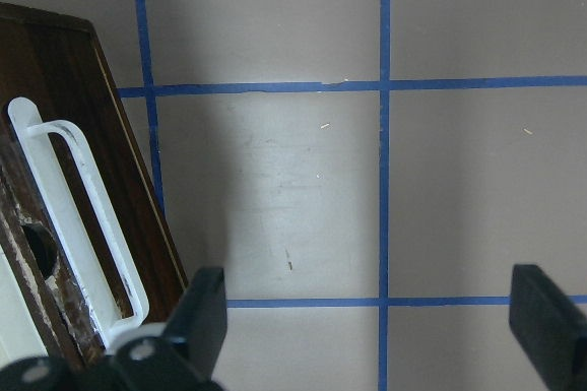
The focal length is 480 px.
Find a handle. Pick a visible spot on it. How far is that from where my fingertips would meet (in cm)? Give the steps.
Where the fingertips would meet: pixel (367, 276), depth ≈ 15.9 cm
Handle: pixel (33, 131), depth ≈ 32.0 cm
Ahead = object depth - fingertip depth = 32.0 - 15.9 = 16.1 cm
Right of the fingertips ≈ -21.4 cm
Down from the fingertips ≈ -5.8 cm
Total distance = √(ahead² + right² + down²) = √(16.1² + (-21.4)² + (-5.8)²) = 27.4 cm
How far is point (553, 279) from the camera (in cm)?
51.0
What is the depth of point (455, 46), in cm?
46.3
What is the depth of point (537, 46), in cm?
46.1
